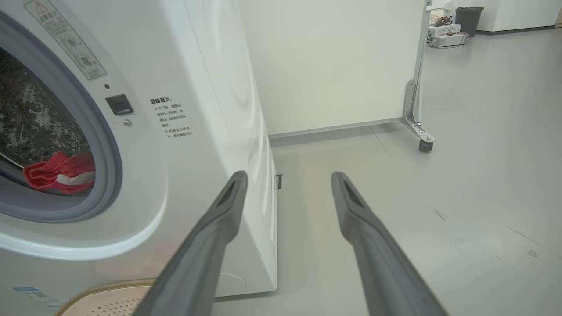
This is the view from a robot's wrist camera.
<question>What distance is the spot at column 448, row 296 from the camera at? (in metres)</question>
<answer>The depth is 0.446 m.</answer>
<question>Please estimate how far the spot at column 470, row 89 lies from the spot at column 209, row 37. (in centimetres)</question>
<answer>Just about 167.4 cm.</answer>
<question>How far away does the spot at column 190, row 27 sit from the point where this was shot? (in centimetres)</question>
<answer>I'd say 21.8 cm.</answer>
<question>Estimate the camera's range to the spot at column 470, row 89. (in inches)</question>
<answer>Estimated at 51.0 in.</answer>
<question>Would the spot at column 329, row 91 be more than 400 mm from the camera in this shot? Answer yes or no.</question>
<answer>Yes</answer>
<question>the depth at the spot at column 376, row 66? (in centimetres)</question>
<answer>I'd estimate 82.4 cm.</answer>
